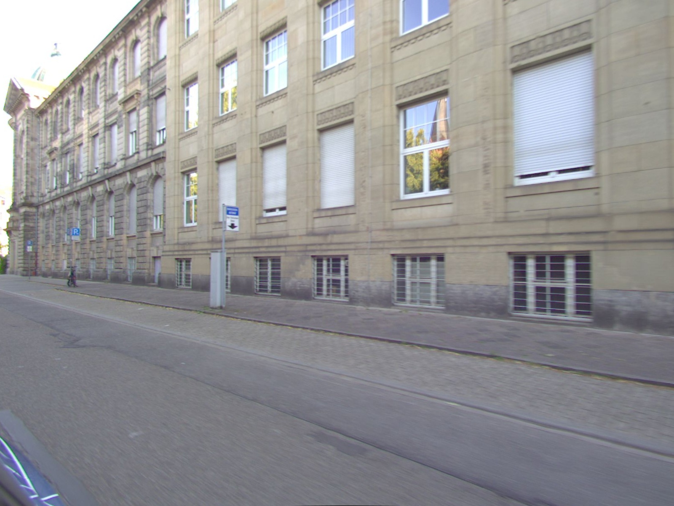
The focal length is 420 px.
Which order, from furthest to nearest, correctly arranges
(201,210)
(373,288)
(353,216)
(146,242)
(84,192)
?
1. (84,192)
2. (146,242)
3. (201,210)
4. (353,216)
5. (373,288)

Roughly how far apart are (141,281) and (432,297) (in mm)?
18452

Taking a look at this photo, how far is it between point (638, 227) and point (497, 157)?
10.7 feet

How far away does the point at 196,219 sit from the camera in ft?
63.5

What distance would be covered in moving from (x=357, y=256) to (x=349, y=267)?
60 centimetres

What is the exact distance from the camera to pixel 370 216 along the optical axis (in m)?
12.3

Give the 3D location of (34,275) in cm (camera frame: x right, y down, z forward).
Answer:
(-2878, 211, 4091)

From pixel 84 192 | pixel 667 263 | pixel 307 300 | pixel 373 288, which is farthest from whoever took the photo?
pixel 84 192

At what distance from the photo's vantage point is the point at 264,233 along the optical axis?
52.6 feet

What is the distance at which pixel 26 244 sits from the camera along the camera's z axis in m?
36.3

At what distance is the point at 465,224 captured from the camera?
10.2 metres

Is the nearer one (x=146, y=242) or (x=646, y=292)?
(x=646, y=292)

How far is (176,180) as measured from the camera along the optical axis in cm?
2109

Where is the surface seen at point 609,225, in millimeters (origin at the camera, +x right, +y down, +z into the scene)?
(5296, -517, 8023)

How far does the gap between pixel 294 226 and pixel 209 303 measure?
13.4 feet

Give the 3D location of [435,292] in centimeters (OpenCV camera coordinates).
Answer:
(256, 100, 1082)

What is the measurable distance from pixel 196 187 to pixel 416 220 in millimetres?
14738

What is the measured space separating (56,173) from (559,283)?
135 ft

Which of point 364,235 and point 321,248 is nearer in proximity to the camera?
point 364,235

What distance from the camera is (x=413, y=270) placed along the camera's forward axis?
11.4 metres

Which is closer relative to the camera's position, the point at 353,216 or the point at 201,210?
the point at 353,216

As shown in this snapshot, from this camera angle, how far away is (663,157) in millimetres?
7481

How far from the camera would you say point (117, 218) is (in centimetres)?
2657
